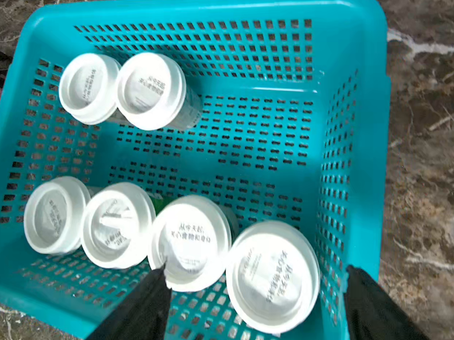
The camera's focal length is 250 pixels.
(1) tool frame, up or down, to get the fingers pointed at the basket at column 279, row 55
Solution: up
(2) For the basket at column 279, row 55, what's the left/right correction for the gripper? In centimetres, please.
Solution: right by 2.4 centimetres
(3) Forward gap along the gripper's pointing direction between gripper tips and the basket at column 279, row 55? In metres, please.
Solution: around 0.182 metres
